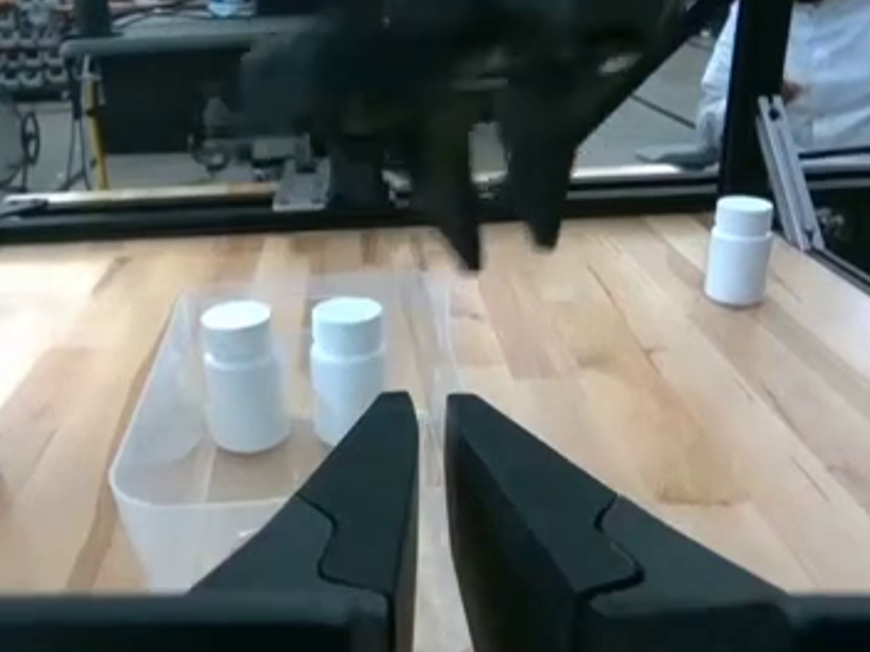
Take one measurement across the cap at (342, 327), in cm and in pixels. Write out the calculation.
Real size ≈ 3.6 cm
Endpoints: (313, 327), (382, 327)
Size in pixels = 382 − 313 = 69 px
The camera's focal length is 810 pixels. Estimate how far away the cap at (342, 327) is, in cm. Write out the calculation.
Depth = focal length × real size ÷ size in pixels = 810 × 3.6 ÷ 69 = 42.3 cm
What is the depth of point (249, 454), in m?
0.428
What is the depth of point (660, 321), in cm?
55.8
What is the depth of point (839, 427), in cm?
43.5
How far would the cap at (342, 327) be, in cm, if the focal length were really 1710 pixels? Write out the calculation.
Depth = focal length × real size ÷ size in pixels = 1710 × 3.6 ÷ 69 = 89.2 cm
